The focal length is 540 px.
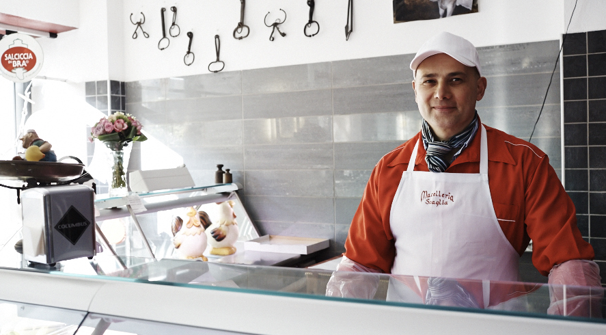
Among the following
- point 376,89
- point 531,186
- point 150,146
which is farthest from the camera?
point 150,146

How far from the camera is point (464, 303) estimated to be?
2.80ft

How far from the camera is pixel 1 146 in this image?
14.8ft

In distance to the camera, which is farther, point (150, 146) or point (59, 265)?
point (150, 146)

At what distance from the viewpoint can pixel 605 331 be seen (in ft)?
2.44

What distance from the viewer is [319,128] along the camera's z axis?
12.8 ft

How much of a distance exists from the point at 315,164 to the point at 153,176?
3.74 ft

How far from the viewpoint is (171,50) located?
4.43 m

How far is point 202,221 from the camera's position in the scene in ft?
11.7

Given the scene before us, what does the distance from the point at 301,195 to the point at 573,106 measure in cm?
189

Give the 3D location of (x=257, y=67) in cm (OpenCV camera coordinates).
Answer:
(-34, -76, 409)

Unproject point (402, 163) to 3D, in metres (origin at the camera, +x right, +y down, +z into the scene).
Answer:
(0.33, -0.01, 1.80)

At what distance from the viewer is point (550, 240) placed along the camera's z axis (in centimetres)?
145

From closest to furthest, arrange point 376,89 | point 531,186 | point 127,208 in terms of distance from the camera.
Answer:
point 531,186
point 127,208
point 376,89

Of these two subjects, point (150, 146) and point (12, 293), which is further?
point (150, 146)

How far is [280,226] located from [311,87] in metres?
1.07

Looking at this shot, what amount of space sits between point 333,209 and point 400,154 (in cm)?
208

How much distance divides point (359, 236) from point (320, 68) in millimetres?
2350

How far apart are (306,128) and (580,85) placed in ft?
5.88

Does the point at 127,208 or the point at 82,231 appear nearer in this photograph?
the point at 82,231

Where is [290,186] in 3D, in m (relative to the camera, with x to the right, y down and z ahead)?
(-0.10, 0.15, 4.03)

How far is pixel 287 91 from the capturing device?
3.99 meters

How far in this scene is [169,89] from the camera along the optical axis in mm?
4448
